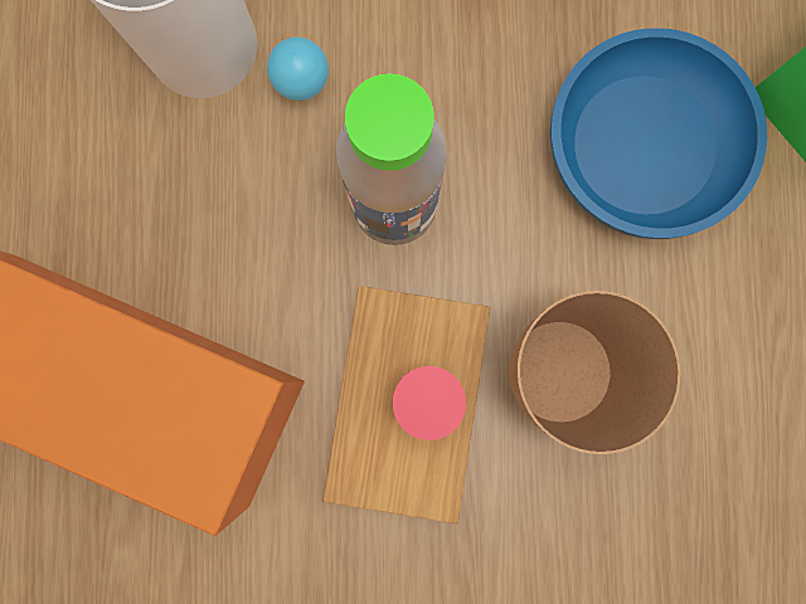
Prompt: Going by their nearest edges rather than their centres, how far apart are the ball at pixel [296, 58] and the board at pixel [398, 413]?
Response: 9.7 centimeters

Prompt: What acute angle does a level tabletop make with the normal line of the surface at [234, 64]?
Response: 1 deg

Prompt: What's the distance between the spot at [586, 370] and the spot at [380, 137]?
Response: 17.9 centimeters

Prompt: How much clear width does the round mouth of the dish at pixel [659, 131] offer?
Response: 9.5 centimeters

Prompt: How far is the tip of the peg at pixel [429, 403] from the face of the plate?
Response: 2.8 centimeters

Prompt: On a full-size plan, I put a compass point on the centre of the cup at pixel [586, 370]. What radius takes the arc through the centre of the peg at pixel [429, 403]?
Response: 6.7 centimeters

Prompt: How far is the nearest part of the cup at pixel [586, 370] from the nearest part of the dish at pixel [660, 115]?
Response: 4.4 centimeters

